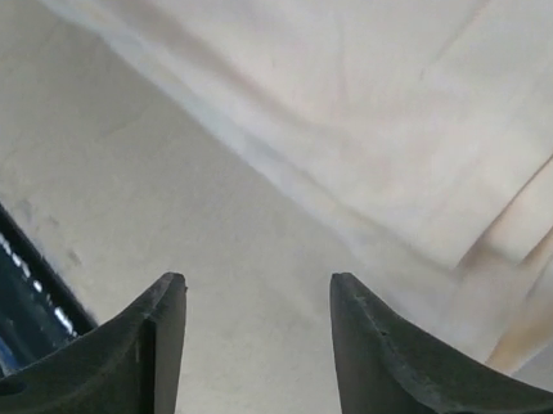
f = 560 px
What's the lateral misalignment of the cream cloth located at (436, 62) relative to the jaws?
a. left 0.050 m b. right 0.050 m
b.
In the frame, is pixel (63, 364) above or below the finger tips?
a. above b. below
b.
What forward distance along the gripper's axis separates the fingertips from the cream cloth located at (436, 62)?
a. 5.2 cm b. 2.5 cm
a.
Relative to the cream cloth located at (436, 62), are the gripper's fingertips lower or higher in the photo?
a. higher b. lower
b.
